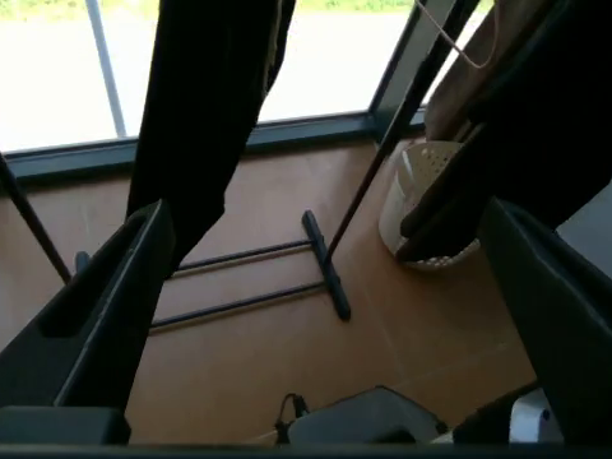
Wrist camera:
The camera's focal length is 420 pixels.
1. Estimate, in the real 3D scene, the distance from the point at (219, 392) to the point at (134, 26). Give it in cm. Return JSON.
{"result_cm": 121.5}
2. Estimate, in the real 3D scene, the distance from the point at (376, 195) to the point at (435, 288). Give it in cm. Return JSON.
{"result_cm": 43.8}
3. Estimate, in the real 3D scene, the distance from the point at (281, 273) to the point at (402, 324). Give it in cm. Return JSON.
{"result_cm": 44.9}
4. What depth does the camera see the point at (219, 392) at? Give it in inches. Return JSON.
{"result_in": 46.7}
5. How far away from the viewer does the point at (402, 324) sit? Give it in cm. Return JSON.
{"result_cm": 142.6}
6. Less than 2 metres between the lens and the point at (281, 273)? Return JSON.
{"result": true}
